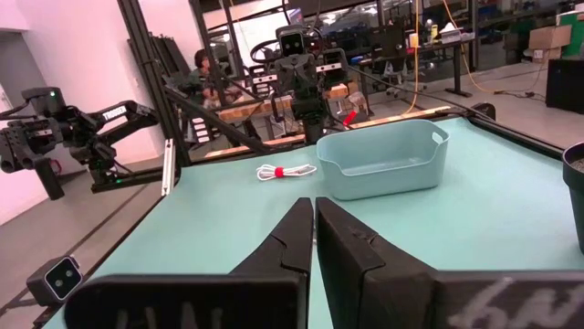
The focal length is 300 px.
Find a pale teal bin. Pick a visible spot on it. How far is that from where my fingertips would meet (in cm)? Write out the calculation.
Where the fingertips would meet: at (319, 211), depth ≈ 10.9 cm
Pale teal bin: at (384, 159), depth ≈ 57.0 cm
Forward = object depth - fingertip depth = 57.0 - 10.9 = 46.1 cm
Right of the fingertips ≈ 17.1 cm
Down from the fingertips ≈ -2.1 cm
Total distance = √(forward² + right² + down²) = √(46.1² + 17.1² + (-2.1)²) = 49.2 cm
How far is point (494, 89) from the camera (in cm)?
369.8
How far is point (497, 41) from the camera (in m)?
4.33
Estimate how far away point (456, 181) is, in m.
0.45
